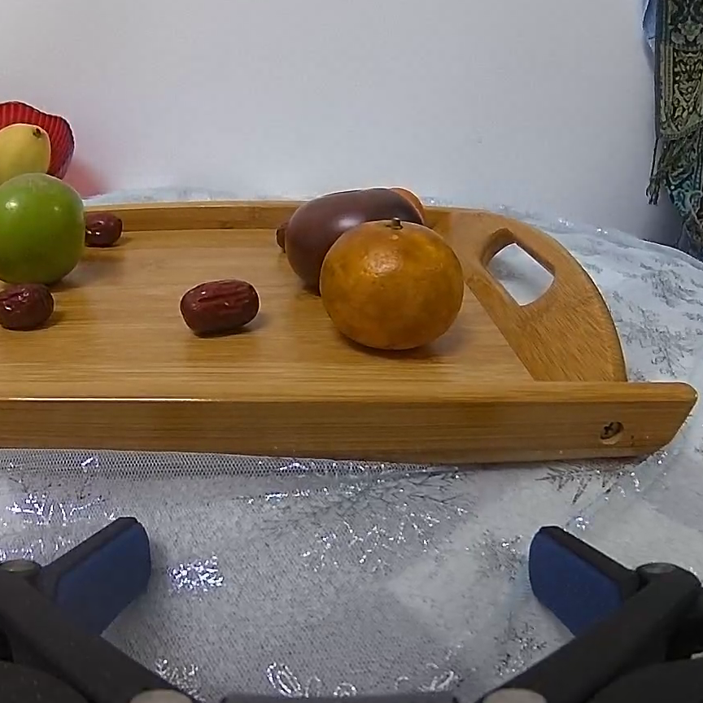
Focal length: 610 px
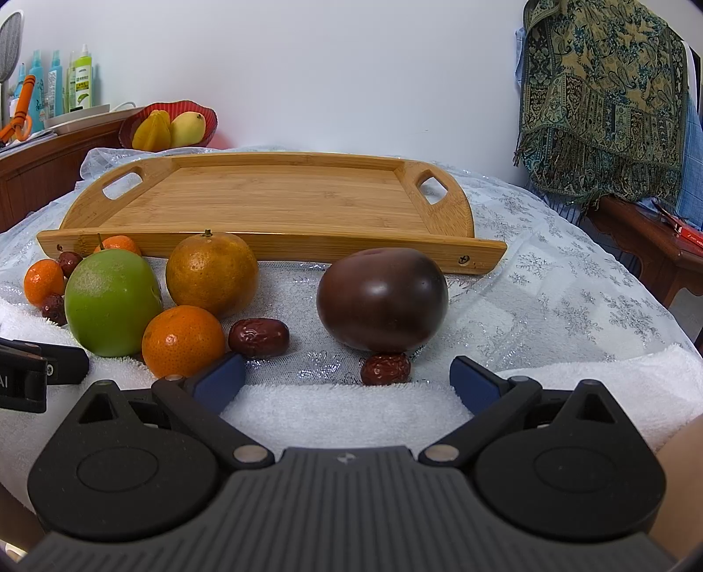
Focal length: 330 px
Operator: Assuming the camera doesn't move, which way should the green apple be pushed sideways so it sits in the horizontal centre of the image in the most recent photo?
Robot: Right
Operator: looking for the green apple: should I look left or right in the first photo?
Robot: Left
